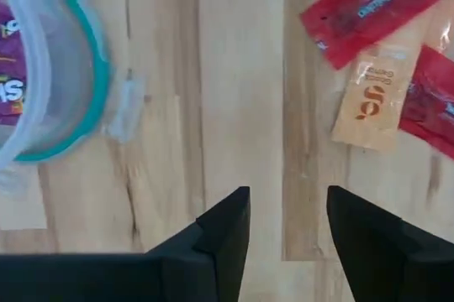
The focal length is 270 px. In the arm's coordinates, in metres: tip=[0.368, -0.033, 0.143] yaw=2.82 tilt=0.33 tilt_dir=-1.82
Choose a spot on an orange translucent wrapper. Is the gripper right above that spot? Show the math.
Orange translucent wrapper: pixel (366, 126)
Going straight down, the gripper lands at: (282, 171)
Error right in the picture ≈ 0.072 m
Error up in the picture ≈ 0.040 m
Picture right, in the arm's axes = (cos(yaw), sin(yaw)) = (cos(2.82), sin(2.82)) = (-0.949, 0.316)
Picture up, in the arm's axes = (-sin(yaw), cos(yaw)) = (-0.316, -0.949)
Move = error right * picture right + error up * picture up = 0.072 * (-0.949, 0.316) + 0.040 * (-0.316, -0.949) = (-0.081, -0.015) m
Goal = tip + move = (0.368, -0.033) + (-0.081, -0.015) = (0.287, -0.048) m
Length of the move = sqrt((-0.081)^2 + (-0.015)^2) = 0.082 m
Lined up (within 0.02 m)? 0.082 >= 0.02, so no
